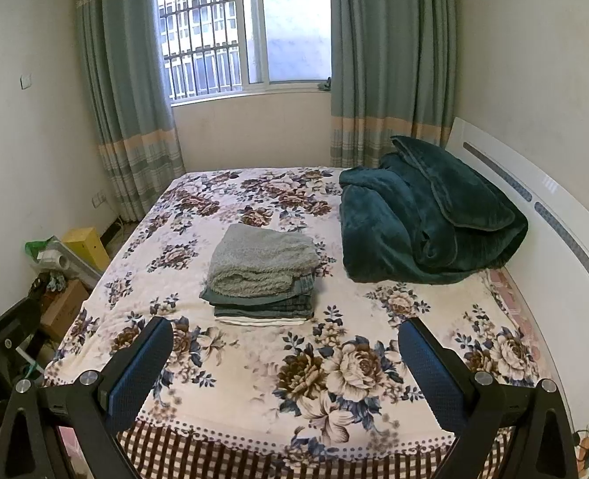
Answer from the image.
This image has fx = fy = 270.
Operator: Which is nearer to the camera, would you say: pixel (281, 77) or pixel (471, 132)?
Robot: pixel (471, 132)
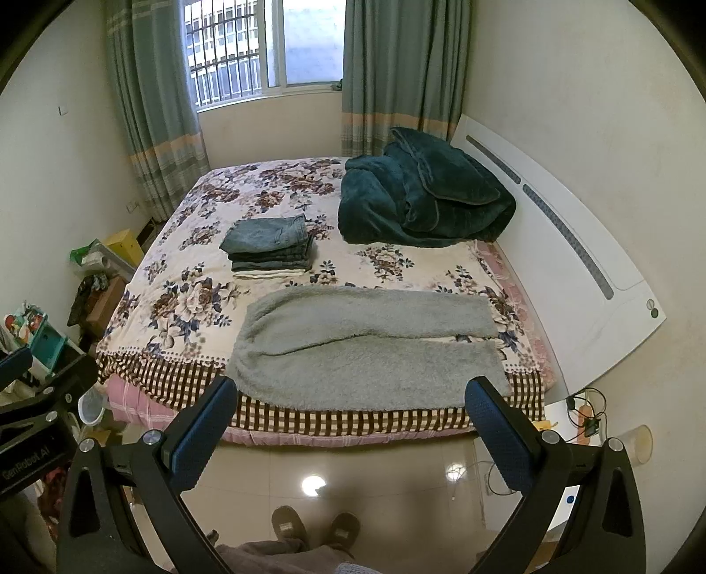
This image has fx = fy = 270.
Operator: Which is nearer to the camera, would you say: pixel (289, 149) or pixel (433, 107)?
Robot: pixel (433, 107)
